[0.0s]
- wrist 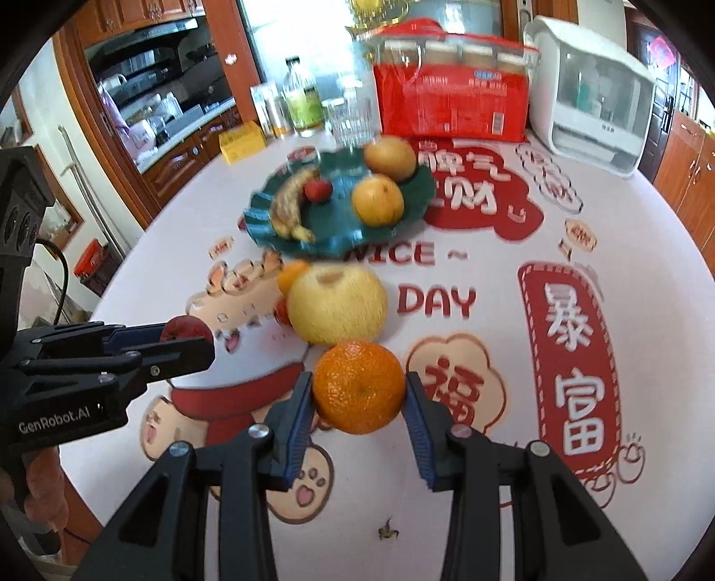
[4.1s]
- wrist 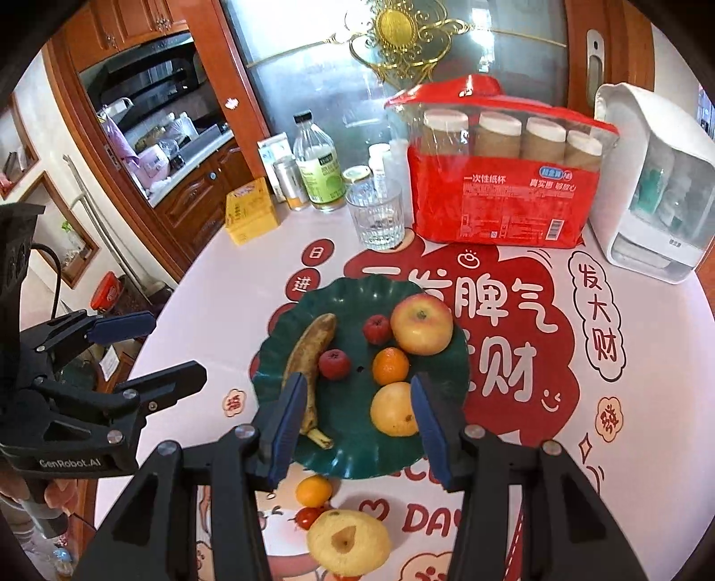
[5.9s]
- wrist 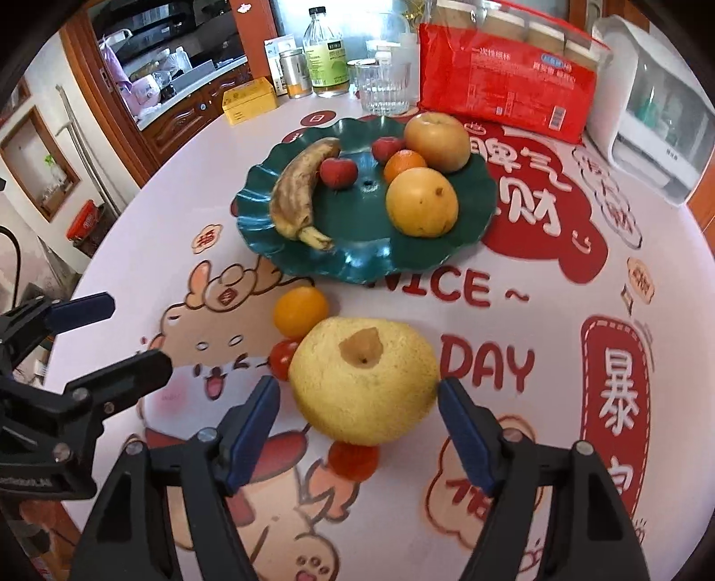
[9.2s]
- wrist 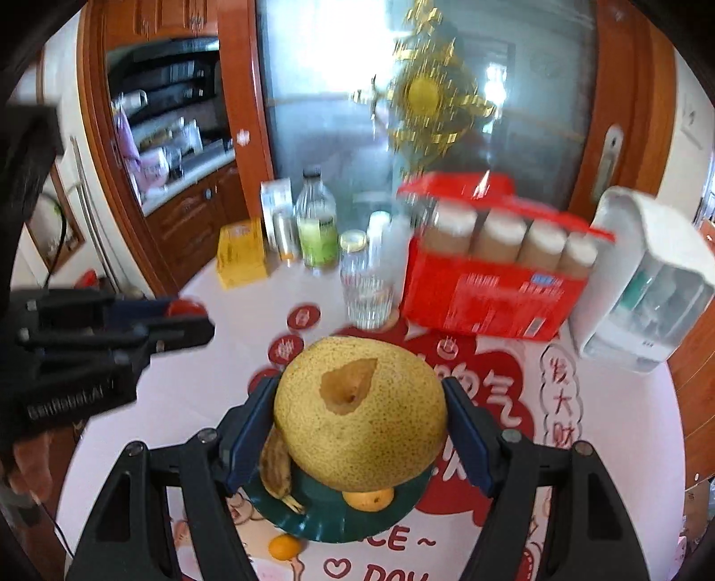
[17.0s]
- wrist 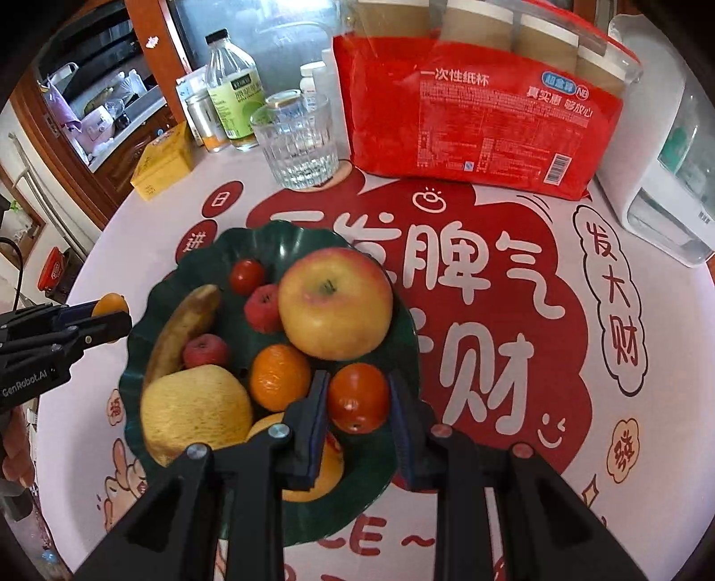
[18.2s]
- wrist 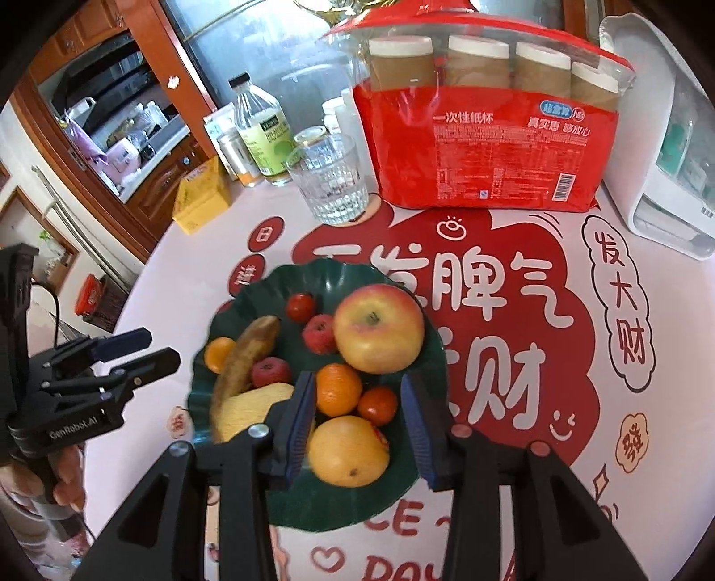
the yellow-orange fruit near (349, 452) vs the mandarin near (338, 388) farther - the mandarin
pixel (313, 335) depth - 219 mm
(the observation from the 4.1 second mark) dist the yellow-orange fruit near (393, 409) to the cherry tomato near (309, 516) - 139 mm
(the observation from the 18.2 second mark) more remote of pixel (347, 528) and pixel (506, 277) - pixel (506, 277)
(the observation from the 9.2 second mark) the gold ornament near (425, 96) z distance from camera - 338 mm
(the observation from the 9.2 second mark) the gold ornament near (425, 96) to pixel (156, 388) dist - 654 mm
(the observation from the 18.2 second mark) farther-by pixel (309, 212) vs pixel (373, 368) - 166 mm
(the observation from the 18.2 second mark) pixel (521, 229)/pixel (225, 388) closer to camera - pixel (225, 388)
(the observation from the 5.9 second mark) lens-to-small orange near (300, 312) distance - 165 mm
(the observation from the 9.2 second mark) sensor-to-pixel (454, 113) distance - 346 mm
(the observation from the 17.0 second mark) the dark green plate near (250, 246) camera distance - 210 mm
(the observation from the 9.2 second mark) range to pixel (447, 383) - 107 mm
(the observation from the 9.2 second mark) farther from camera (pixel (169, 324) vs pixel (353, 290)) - pixel (353, 290)
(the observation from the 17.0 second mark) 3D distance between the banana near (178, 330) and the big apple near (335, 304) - 124 mm
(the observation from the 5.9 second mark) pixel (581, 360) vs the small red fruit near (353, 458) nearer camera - the small red fruit near (353, 458)
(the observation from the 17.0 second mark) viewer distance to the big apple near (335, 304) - 135 mm
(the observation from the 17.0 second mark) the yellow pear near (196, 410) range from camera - 108 mm
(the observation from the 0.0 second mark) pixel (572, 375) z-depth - 170 mm
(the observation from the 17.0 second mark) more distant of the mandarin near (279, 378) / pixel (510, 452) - the mandarin near (279, 378)
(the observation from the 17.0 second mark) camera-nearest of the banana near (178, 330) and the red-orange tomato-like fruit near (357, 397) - the red-orange tomato-like fruit
